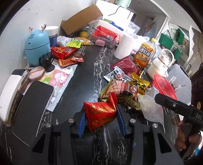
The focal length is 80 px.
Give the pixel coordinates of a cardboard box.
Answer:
[81, 19]

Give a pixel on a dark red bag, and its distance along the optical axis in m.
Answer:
(125, 64), 0.258 m

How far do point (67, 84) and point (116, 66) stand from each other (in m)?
0.160

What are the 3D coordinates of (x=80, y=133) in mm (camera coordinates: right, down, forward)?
(-21, 49, 67)

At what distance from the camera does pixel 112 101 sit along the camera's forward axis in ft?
0.379

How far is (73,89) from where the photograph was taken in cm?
18.0

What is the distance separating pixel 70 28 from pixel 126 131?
490 millimetres

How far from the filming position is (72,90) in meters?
0.177

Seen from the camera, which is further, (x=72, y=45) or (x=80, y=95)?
(x=72, y=45)

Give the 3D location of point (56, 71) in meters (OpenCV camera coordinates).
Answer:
(-0.123, -0.040, 0.189)

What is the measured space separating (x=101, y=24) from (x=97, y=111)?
0.518 m

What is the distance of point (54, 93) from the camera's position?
0.153 meters

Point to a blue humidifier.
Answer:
[36, 44]

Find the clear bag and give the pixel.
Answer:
(151,108)

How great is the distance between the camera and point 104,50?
401 millimetres

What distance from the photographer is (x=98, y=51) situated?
36.2 cm

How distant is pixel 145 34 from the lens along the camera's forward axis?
1.629 m

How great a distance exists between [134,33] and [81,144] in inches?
33.05

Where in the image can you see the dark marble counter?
(86,71)

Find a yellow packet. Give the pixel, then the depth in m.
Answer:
(139,84), 0.214 m

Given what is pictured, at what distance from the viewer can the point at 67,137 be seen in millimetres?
51

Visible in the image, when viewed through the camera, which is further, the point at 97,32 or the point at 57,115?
the point at 97,32
